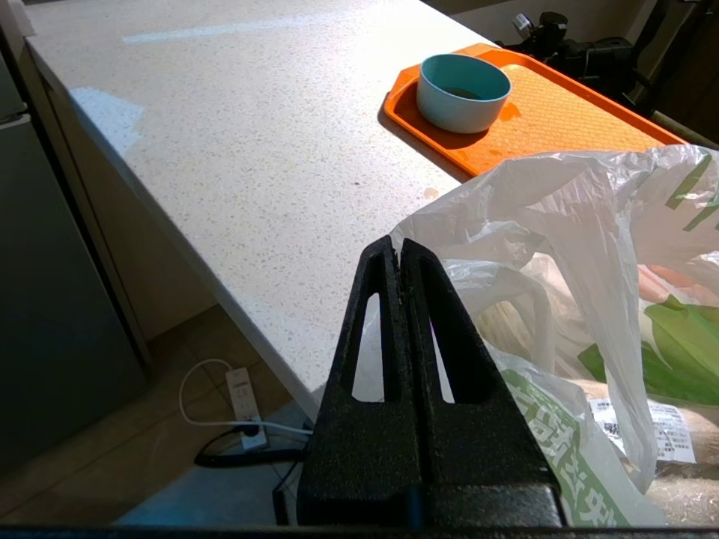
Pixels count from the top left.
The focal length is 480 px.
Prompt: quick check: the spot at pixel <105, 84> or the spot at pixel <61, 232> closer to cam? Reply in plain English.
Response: Of the spot at pixel <105, 84> and the spot at pixel <61, 232>, the camera is closer to the spot at pixel <105, 84>.

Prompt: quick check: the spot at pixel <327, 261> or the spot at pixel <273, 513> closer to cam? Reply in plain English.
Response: Of the spot at pixel <327, 261> and the spot at pixel <273, 513>, the camera is closer to the spot at pixel <327, 261>.

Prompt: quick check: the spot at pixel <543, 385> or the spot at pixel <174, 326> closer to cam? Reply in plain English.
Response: Of the spot at pixel <543, 385> and the spot at pixel <174, 326>, the camera is closer to the spot at pixel <543, 385>.

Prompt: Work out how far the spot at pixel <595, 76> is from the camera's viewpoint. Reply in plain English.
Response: The camera sees the spot at pixel <595, 76> at a depth of 115.5 cm.

